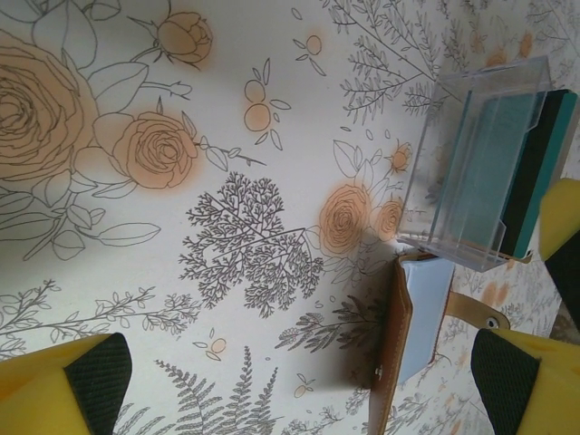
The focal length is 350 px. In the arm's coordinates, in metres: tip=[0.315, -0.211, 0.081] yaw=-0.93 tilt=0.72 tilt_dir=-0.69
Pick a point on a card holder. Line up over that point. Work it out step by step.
Card holder: at (482, 316)
Where the gripper would land: (192, 269)
Error right in the image: about 0.191 m
Error up in the image: about -0.084 m
Image right, in the arm's axes = (cos(yaw), sin(yaw)) = (cos(-0.93), sin(-0.93)) = (0.598, -0.802)
Image up, in the arm's axes = (-sin(yaw), cos(yaw)) = (0.802, 0.598)
Move = error right * image right + error up * image up = 0.191 * (0.598, -0.802) + (-0.084) * (0.802, 0.598) = (0.047, -0.203) m
New position = tip + move = (0.315, -0.211) + (0.047, -0.203) = (0.362, -0.414) m
Distance to move = sqrt(0.047^2 + (-0.203)^2) = 0.208 m
Lined up to begin with (within 0.02 m)? 0.208 >= 0.02, so no
